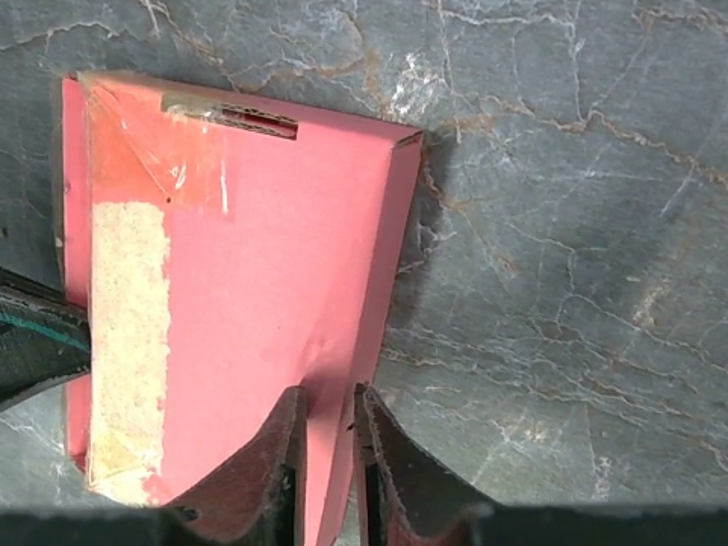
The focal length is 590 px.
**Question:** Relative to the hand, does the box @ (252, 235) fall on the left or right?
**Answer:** left

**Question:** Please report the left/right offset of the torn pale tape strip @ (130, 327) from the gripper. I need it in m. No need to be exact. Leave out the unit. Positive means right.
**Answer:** -0.05

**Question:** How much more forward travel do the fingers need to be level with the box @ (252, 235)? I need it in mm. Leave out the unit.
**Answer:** 25

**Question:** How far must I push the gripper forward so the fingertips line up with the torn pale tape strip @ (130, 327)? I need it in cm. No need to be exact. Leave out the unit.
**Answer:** 2

